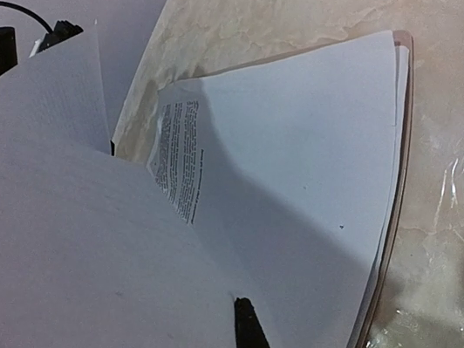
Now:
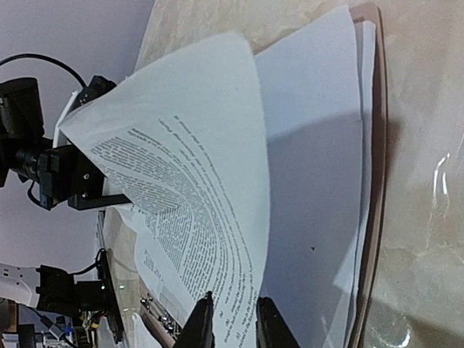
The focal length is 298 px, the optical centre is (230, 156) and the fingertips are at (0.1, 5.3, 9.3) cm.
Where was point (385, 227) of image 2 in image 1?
[403, 210]
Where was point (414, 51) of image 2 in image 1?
[438, 75]
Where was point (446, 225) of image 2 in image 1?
[452, 212]
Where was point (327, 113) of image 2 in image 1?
[363, 116]
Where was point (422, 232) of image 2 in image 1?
[433, 216]
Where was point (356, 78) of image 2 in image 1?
[393, 93]
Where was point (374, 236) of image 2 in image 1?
[394, 220]
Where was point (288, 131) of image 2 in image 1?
[323, 125]
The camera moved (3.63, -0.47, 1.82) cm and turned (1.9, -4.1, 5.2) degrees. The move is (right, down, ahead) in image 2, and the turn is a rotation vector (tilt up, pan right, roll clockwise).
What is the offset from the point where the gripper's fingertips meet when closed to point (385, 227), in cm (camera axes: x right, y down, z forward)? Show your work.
Same point in image 1: (403, 210)
Lens distortion: too large to triangulate
Depth ≈ 10.3 cm
Right of the camera ≈ 6.0 cm
Down from the camera ≈ 2.7 cm
Offset = (right, down, depth) − fingertips = (6.0, 2.7, 10.3) − (0.1, 5.3, 9.3) = (5.9, -2.6, 1.0) cm
Between the fingers? no
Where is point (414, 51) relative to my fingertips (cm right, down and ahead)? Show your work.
Same point in image 1: (438, 75)
Lens distortion: too large to triangulate
Depth ≈ 9.7 cm
Right of the camera ≈ 7.2 cm
Down from the camera ≈ -4.2 cm
Offset = (right, down, depth) − fingertips = (7.2, -4.2, 9.7) − (0.1, 5.3, 9.3) = (7.1, -9.5, 0.4) cm
Between the fingers? no
